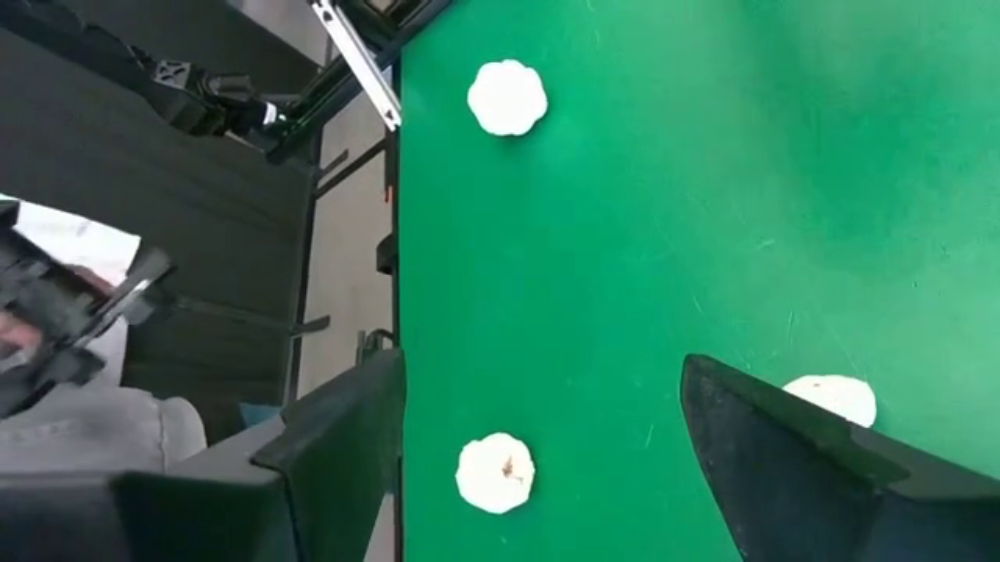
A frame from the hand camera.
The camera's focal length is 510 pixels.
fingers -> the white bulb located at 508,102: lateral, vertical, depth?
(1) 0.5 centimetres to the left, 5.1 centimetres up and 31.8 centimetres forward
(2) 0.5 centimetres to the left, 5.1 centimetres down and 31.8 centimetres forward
(1) 0.5 centimetres to the left, 5.1 centimetres up and 31.8 centimetres forward
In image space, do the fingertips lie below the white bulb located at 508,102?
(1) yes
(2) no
(1) yes
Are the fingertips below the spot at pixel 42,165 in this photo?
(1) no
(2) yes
(2) yes
